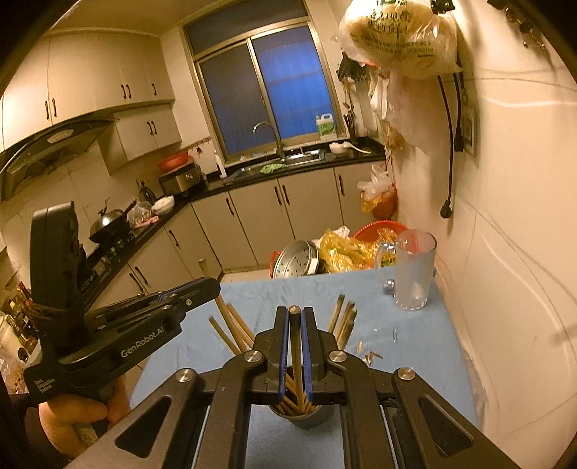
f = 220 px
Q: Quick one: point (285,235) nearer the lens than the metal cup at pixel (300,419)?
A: No
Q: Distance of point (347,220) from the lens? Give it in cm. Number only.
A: 148.1
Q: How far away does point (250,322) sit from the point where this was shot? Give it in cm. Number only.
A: 48.7
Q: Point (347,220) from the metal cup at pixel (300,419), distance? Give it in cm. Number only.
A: 138.6
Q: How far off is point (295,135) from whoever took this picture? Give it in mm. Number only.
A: 1753
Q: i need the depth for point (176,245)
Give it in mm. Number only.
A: 1374
